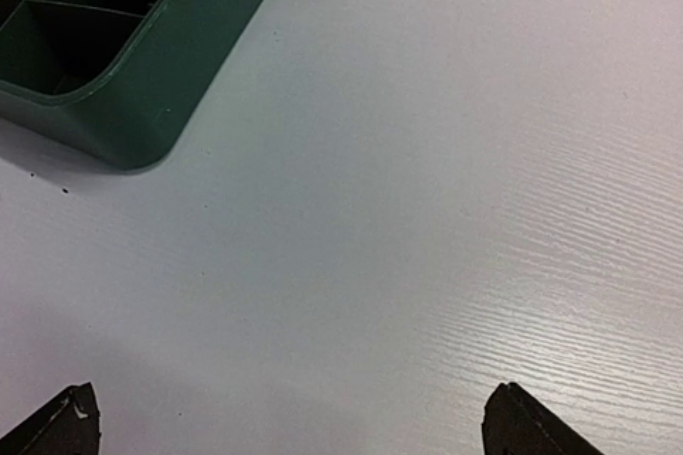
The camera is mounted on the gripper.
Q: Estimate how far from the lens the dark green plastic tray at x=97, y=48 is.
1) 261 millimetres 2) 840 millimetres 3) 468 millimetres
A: 1) 261 millimetres
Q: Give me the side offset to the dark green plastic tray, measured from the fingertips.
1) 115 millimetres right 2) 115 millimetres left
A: 2) 115 millimetres left
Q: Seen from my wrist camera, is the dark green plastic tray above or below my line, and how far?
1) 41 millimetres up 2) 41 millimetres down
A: 1) 41 millimetres up
